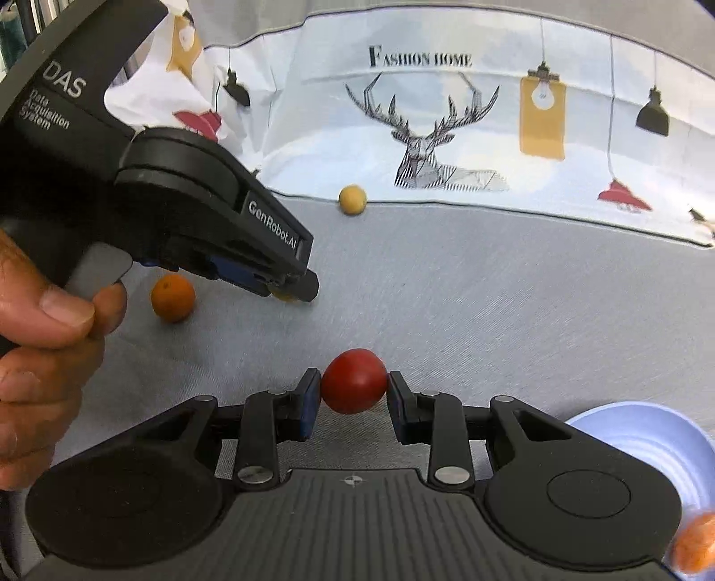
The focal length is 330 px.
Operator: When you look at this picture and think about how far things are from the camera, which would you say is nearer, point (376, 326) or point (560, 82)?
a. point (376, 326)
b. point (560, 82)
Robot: a. point (376, 326)
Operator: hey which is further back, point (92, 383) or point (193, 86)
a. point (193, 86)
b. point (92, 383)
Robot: a. point (193, 86)
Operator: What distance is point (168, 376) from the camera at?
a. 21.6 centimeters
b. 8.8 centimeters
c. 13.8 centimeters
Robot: a. 21.6 centimeters
